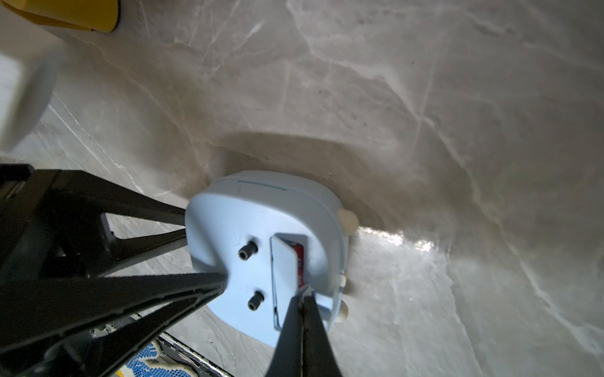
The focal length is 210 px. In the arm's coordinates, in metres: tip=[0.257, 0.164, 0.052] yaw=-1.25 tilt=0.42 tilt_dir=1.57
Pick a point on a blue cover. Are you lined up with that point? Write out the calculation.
Blue cover: pixel (284, 271)
Going straight down, the gripper lands at: (309, 293)
Error right in the picture ≈ -0.012 m
Error up in the picture ≈ 0.010 m
Picture right, in the arm's axes = (cos(yaw), sin(yaw)) = (cos(-1.25), sin(-1.25)) = (0.315, -0.949)
Picture up, in the arm's axes = (-sin(yaw), cos(yaw)) = (0.949, 0.315)
Move = error right × picture right + error up × picture up = -0.012 × (0.315, -0.949) + 0.010 × (0.949, 0.315) = (0.006, 0.015) m
Goal = tip + move = (0.257, 0.164) + (0.006, 0.015) = (0.263, 0.179) m
Distance to move = √(0.006² + 0.015²) = 0.016 m
Lined up (within 0.02 m)? 0.016 < 0.02, so yes
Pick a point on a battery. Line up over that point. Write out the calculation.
Battery: pixel (301, 259)
Going straight down, the gripper lands at: (309, 293)
Error right in the picture ≈ -0.004 m
Error up in the picture ≈ 0.018 m
Picture right, in the arm's axes = (cos(yaw), sin(yaw)) = (cos(-1.25), sin(-1.25)) = (0.315, -0.949)
Picture up, in the arm's axes = (-sin(yaw), cos(yaw)) = (0.949, 0.315)
Move = error right × picture right + error up × picture up = -0.004 × (0.315, -0.949) + 0.018 × (0.949, 0.315) = (0.016, 0.009) m
Goal = tip + move = (0.257, 0.164) + (0.016, 0.009) = (0.273, 0.173) m
Distance to move = √(0.016² + 0.009²) = 0.018 m
Lined up already (within 0.02 m)? 0.018 < 0.02, so yes
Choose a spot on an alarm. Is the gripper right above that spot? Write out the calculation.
Alarm: pixel (262, 212)
Going straight down, the gripper lands at: (309, 293)
Error right in the picture ≈ -0.024 m
Error up in the picture ≈ 0.036 m
Picture right, in the arm's axes = (cos(yaw), sin(yaw)) = (cos(-1.25), sin(-1.25)) = (0.315, -0.949)
Picture up, in the arm's axes = (-sin(yaw), cos(yaw)) = (0.949, 0.315)
Move = error right × picture right + error up × picture up = -0.024 × (0.315, -0.949) + 0.036 × (0.949, 0.315) = (0.027, 0.034) m
Goal = tip + move = (0.257, 0.164) + (0.027, 0.034) = (0.284, 0.198) m
Distance to move = √(0.027² + 0.034²) = 0.043 m
Lined up (within 0.02 m)? 0.043 ≥ 0.02, so no
